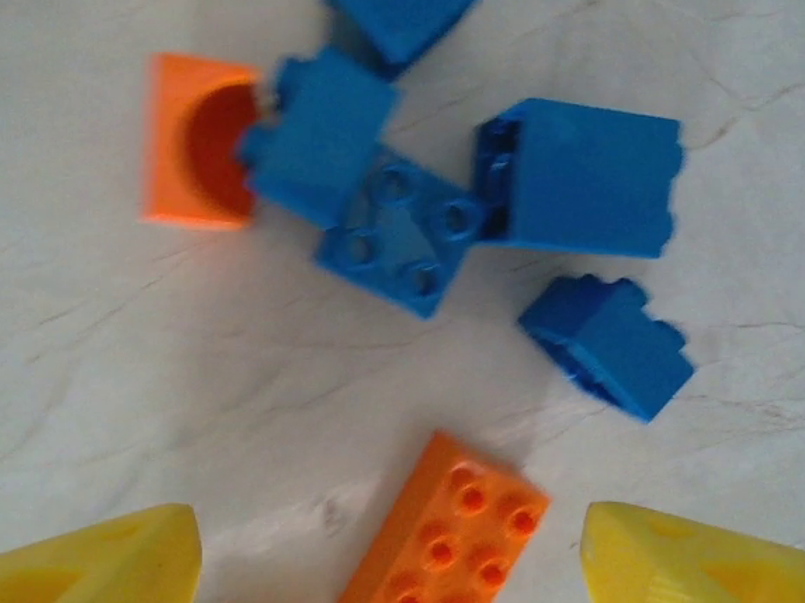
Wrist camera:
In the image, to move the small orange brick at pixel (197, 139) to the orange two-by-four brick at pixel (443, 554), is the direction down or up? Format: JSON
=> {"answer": "down"}
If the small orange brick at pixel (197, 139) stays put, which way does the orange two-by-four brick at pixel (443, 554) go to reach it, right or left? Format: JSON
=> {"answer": "left"}
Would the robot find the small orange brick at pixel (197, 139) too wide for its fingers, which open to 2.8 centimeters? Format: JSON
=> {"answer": false}
